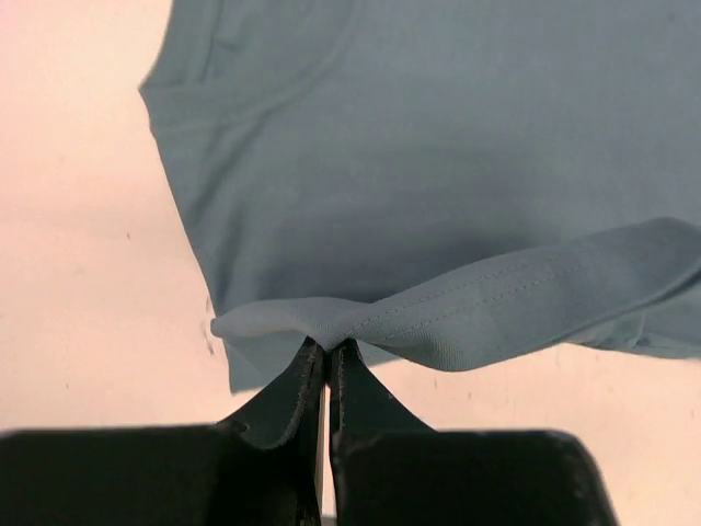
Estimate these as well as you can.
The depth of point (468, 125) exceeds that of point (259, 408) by 166 mm.
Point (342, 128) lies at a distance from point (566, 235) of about 150 mm.
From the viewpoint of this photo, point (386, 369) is 280 mm away.
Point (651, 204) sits 252 mm from the camera.
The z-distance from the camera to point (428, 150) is 253 mm.
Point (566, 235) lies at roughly 258 mm from the camera.
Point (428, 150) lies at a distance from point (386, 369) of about 141 mm.
